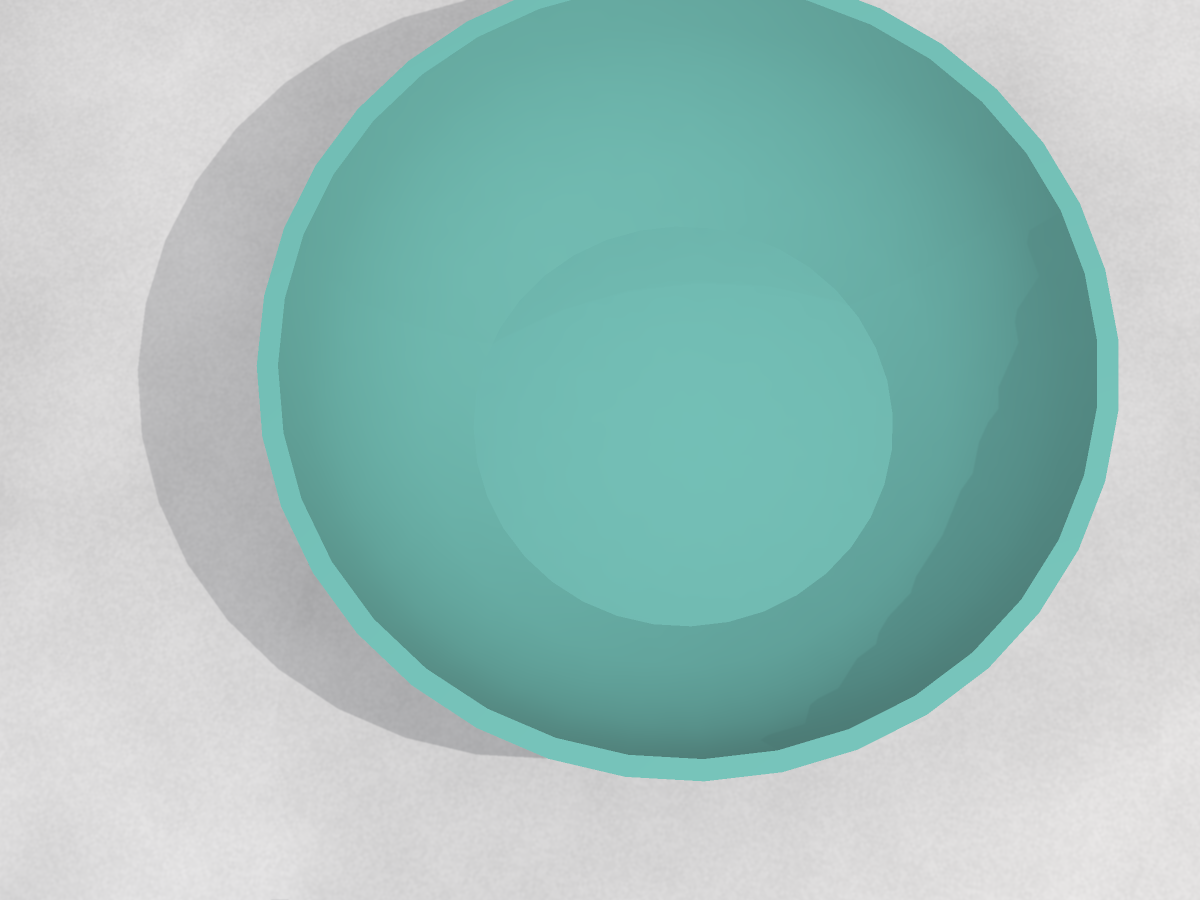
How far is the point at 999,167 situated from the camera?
0.363m

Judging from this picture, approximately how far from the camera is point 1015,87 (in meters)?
0.400

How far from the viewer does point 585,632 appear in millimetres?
367

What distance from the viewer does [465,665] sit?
0.347 m

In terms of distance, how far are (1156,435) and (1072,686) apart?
4.2 cm

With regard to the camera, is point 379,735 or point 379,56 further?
point 379,56

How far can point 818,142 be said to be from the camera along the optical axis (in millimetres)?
380

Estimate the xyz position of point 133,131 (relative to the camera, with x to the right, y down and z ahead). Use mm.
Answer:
(-75, -51, 400)

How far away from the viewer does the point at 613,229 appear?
0.388 metres

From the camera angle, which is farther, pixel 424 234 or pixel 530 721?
pixel 424 234

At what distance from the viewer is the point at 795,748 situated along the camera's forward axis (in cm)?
33.2

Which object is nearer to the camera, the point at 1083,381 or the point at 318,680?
the point at 1083,381

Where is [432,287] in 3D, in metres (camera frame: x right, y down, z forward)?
(-0.026, -0.025, 0.378)

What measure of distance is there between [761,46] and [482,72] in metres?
0.042

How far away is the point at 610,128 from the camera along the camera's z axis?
38.2cm

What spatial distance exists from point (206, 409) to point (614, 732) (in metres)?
0.089

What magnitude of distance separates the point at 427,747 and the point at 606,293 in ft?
0.248
